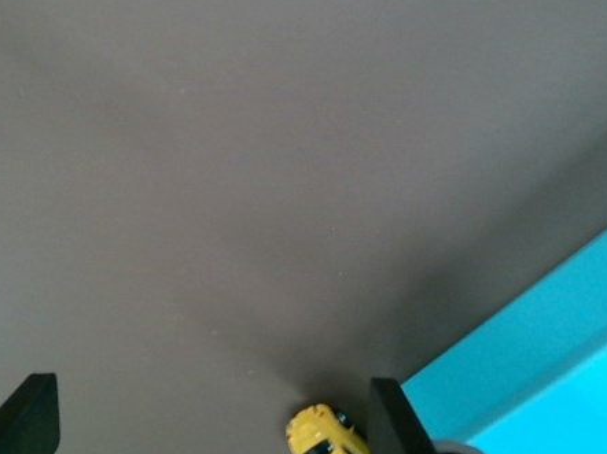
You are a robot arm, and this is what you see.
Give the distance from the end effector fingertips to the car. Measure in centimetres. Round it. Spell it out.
twenty-six centimetres
